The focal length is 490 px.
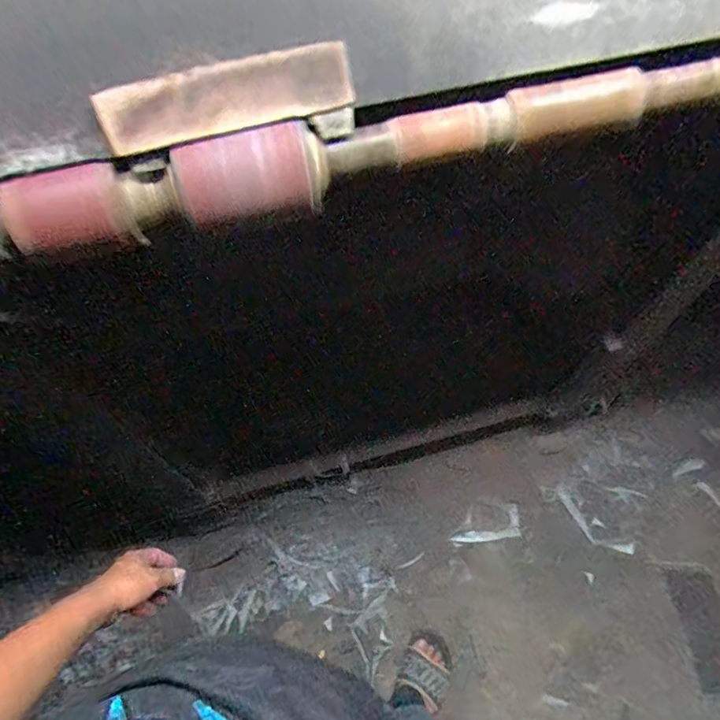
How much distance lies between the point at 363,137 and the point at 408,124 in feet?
0.114

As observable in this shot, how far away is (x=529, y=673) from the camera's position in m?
1.140

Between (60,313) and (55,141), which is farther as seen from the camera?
(60,313)

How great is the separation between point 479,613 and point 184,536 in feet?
2.403

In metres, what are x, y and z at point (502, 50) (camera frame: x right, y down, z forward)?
(0.101, -0.217, 0.346)

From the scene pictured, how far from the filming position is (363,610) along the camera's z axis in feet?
3.950

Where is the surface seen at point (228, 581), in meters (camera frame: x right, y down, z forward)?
(-0.332, 0.558, 1.240)

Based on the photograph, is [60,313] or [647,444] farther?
[647,444]

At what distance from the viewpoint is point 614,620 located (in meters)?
1.166

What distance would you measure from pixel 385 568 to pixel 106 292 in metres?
1.031

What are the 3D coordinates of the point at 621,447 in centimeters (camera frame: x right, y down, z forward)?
(71.6, 24.0, 134.7)

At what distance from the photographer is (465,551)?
1269 mm

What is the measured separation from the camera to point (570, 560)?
1.236m

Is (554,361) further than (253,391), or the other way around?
(554,361)

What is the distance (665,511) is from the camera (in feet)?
4.167

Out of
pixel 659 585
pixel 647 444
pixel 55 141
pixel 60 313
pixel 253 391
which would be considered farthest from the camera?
pixel 647 444

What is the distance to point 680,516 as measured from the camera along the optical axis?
1263 millimetres

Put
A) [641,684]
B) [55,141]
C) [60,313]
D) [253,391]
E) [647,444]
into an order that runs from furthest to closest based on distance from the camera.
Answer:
[647,444]
[641,684]
[253,391]
[60,313]
[55,141]

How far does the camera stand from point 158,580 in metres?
0.634

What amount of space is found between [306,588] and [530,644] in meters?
0.552

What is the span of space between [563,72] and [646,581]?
4.098ft

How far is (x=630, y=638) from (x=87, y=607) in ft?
3.816

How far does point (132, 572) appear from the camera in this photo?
0.601 m
